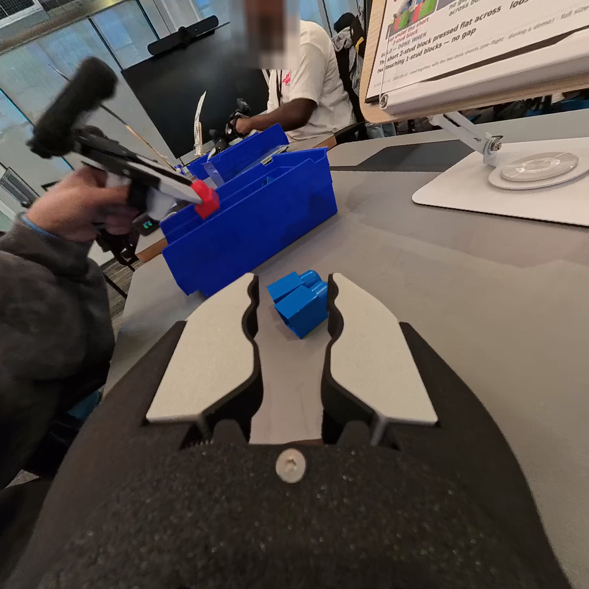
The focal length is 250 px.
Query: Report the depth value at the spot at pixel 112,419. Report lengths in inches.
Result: about 2.4 in
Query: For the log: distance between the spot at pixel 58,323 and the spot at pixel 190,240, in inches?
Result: about 7.6 in
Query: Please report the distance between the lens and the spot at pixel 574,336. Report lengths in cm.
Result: about 15.5 cm
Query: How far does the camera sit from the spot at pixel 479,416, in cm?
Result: about 6.2 cm
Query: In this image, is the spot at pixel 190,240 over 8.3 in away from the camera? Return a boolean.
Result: true
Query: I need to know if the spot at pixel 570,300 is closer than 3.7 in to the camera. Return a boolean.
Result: false
